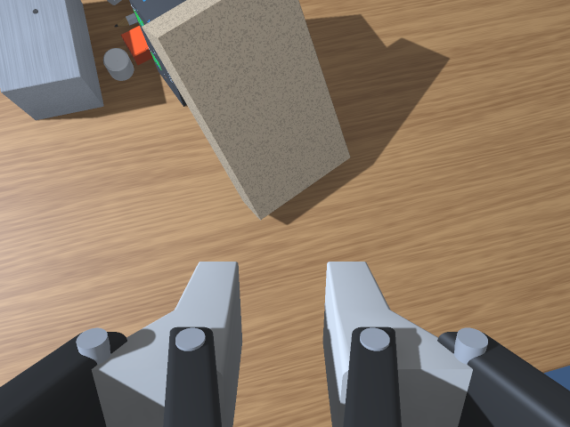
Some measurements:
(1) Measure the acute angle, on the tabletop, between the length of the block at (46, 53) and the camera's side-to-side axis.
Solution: About 76 deg.
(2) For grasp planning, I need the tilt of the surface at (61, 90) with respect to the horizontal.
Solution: About 90 deg.
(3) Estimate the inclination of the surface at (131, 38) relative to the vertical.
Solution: About 90 deg.
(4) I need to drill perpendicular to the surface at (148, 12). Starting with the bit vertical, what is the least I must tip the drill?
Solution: About 0 deg.
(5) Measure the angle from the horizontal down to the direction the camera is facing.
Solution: About 79 deg.
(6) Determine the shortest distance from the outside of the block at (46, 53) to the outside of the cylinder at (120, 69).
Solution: About 0.012 m.
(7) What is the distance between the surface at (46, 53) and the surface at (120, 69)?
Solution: About 0.065 m.
